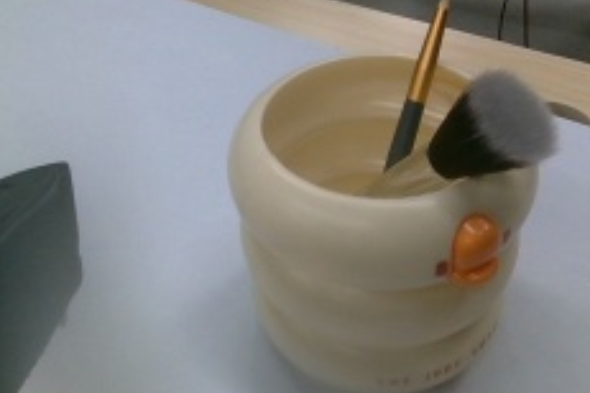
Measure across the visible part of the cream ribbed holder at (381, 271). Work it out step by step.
Real span ≈ 12.2 cm
Opposite edges: (383, 57), (383, 391)
Apparent span = 391 - 57 = 334 px
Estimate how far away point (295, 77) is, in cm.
20.6
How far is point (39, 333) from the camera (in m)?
0.08
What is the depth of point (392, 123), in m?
0.23
